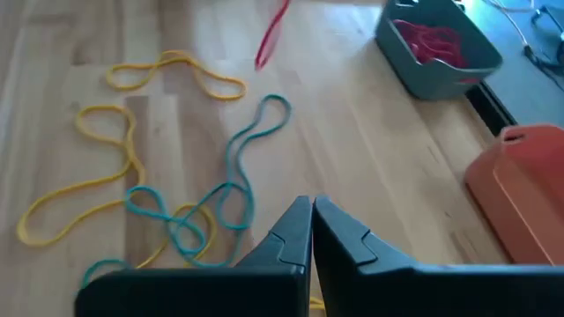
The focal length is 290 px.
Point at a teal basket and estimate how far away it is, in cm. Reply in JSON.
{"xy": [434, 80], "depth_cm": 31.9}
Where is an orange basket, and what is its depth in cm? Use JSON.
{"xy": [514, 177], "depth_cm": 31.0}
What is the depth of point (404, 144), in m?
0.306
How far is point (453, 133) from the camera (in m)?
0.334
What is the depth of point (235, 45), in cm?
32.4
